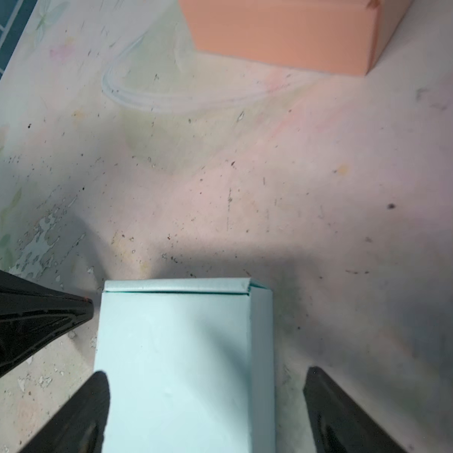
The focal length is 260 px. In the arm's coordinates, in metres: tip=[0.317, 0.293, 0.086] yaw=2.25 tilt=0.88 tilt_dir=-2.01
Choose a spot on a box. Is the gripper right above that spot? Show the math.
Box: at (322, 35)
Spot straight below the gripper: (232, 369)
Offset right in the picture ~ 0.061 m
Offset up in the picture ~ 0.172 m
Picture right, in the arm's axes = (cos(yaw), sin(yaw)) = (cos(2.25), sin(2.25)) = (-0.628, 0.778)
Picture up, in the arm's axes = (-sin(yaw), cos(yaw)) = (-0.778, -0.628)
Move = offset right * picture right + offset up * picture up = 0.061 * (-0.628, 0.778) + 0.172 * (-0.778, -0.628) = (-0.172, -0.061) m
New position = tip + move = (0.317, 0.293) + (-0.172, -0.061) = (0.145, 0.232) m
Distance to move = sqrt((-0.172)**2 + (-0.061)**2) = 0.182 m
Lined up (within 0.02 m)? 0.182 >= 0.02, so no
